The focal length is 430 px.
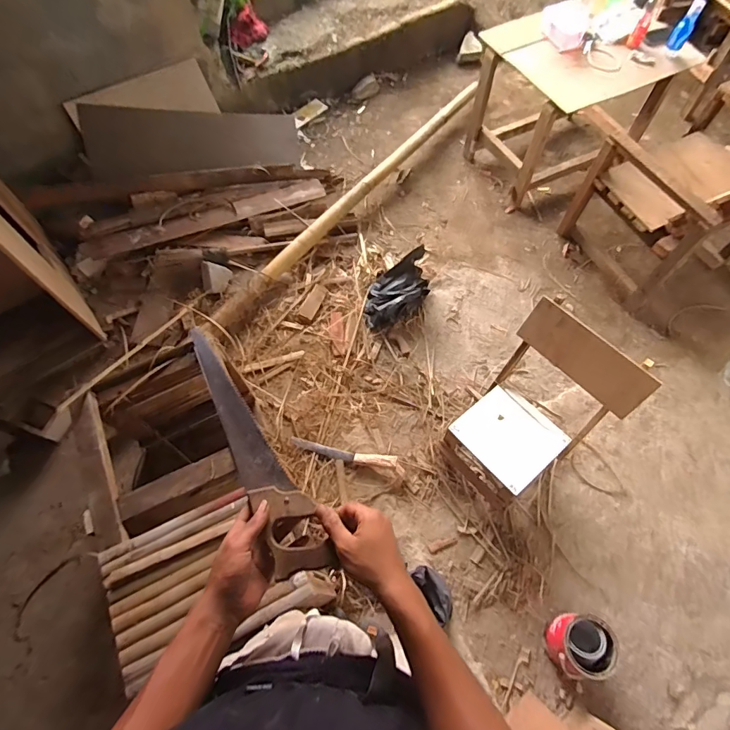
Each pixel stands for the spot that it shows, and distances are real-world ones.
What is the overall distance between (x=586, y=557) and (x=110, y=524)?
1404mm

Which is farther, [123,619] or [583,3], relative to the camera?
[583,3]

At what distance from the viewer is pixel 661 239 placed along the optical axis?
159.4 cm

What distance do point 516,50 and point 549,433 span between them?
158.0 cm

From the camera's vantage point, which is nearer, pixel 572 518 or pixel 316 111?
pixel 572 518

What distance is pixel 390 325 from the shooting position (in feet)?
5.89

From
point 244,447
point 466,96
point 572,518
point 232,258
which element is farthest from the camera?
point 466,96

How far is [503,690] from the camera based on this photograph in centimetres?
125.8

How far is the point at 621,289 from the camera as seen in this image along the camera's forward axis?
1841 mm

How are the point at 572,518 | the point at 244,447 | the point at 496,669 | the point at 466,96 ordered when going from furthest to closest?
1. the point at 466,96
2. the point at 572,518
3. the point at 496,669
4. the point at 244,447

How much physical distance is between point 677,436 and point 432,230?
4.304 ft

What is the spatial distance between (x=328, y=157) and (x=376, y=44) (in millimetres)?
712

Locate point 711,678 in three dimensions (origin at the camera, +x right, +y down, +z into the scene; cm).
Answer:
(103.8, 93.9, 130.1)

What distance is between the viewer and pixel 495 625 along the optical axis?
1.34 metres

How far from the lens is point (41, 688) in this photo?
1.25m

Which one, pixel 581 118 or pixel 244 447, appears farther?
pixel 581 118

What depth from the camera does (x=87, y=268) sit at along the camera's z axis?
1.91m

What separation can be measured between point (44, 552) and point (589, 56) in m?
2.75

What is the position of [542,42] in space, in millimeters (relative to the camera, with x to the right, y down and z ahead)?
(735, -1331, 1792)

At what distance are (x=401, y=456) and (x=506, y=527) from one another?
0.42 meters

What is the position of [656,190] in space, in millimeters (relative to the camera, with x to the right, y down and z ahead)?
(1046, -626, 1558)

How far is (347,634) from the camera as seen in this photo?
55.6 cm

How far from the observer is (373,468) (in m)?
1.54
